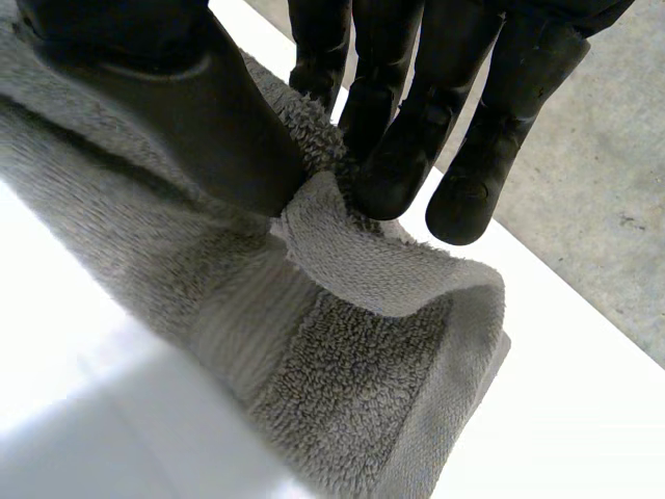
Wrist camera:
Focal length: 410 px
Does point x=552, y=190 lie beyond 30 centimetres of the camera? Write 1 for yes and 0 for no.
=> 1
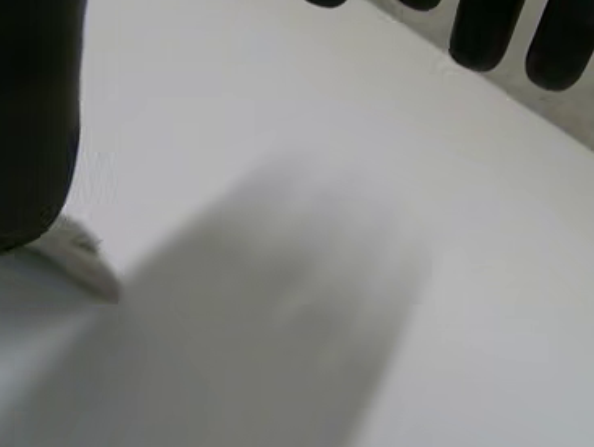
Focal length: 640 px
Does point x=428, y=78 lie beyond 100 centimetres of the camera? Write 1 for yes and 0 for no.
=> 0
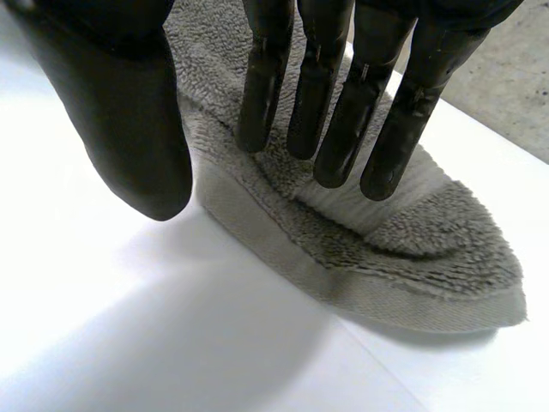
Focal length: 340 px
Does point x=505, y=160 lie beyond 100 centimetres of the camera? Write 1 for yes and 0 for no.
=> 0
